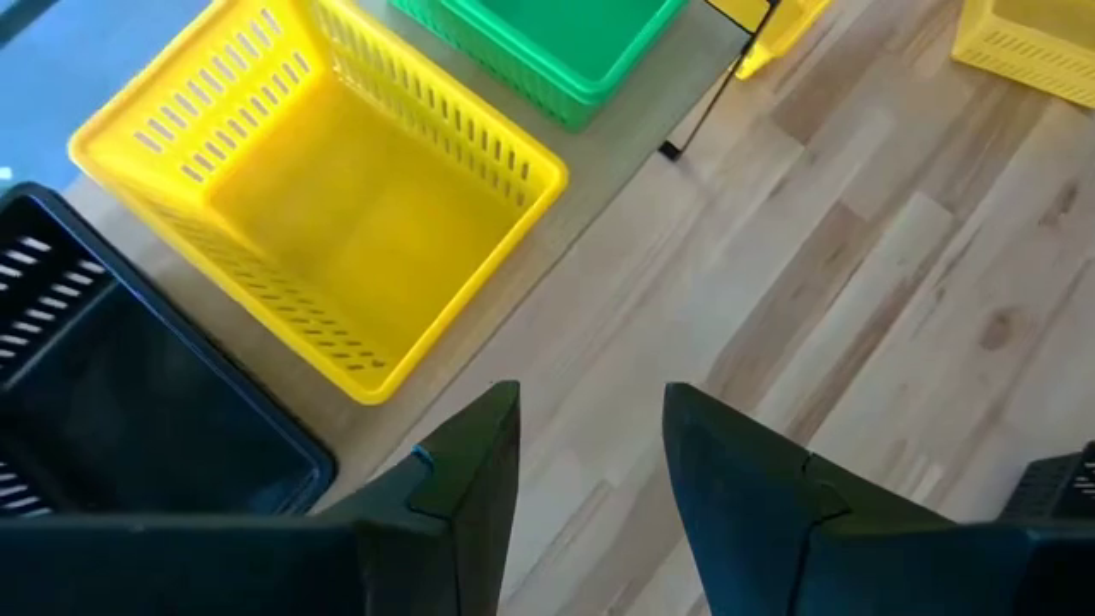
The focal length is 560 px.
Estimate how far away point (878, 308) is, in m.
0.41
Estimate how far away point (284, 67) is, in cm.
25.4
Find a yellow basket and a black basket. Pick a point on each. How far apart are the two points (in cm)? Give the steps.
Yellow basket: at (336, 180), depth ≈ 26.5 cm
Black basket: at (142, 428), depth ≈ 23.6 cm
Difference across the image ≈ 13.4 cm
Depth difference = 26.5 - 23.6 = 2.9 cm
Distance = √(difference across the image² + depth difference²) = √(13.4² + 2.9²) = 13.7 cm
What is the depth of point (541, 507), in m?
0.38
